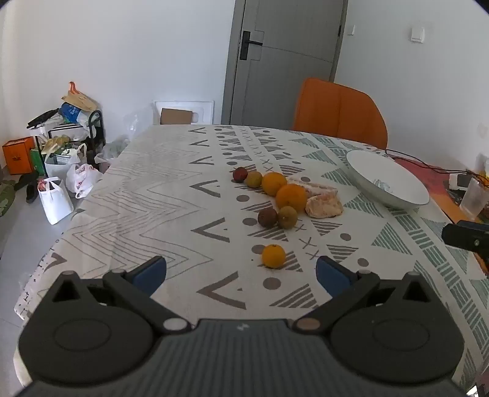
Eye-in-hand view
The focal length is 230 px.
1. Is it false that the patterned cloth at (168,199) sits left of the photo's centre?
no
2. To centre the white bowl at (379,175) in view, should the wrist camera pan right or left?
right
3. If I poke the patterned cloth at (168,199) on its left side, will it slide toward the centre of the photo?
yes
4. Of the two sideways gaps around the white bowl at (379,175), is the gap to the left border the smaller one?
no
